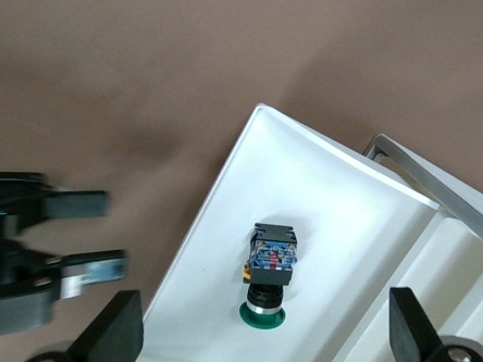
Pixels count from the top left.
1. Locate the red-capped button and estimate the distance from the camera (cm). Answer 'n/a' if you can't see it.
n/a
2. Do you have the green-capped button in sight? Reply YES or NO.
YES
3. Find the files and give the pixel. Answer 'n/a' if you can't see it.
n/a
